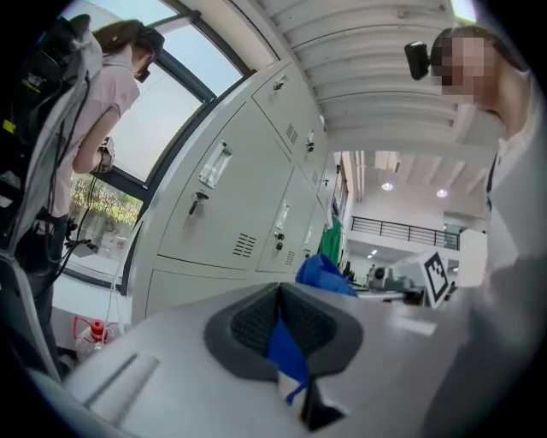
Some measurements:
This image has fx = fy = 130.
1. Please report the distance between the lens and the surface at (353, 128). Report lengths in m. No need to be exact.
1.44 m.
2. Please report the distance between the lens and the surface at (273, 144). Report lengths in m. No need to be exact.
0.39 m.
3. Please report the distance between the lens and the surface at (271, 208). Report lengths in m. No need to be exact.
0.43 m.
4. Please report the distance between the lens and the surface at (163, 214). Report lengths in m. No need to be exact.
0.19 m.
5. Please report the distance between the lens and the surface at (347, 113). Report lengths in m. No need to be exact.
1.29 m.
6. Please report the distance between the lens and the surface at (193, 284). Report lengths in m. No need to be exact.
0.25 m.
